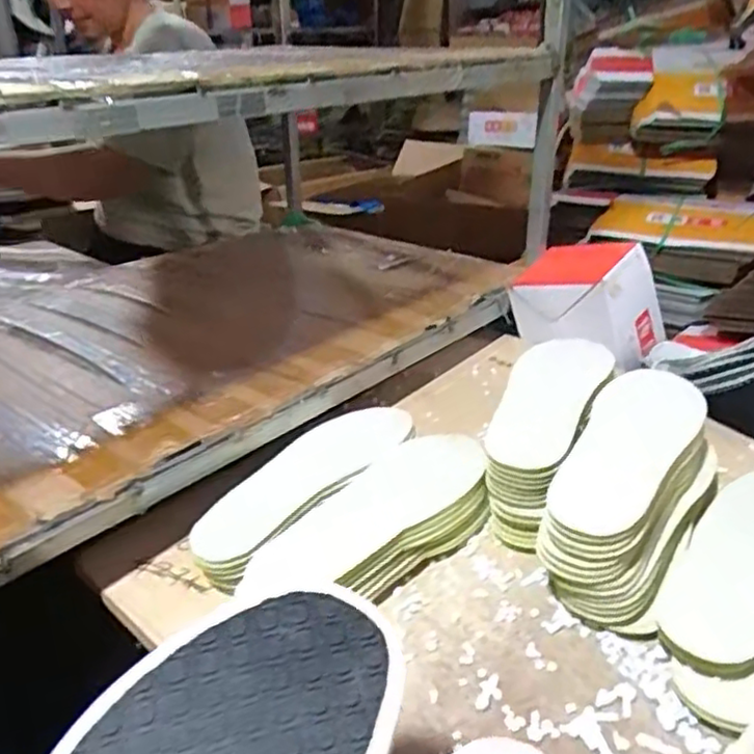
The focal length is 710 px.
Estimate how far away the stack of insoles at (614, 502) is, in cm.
56.3
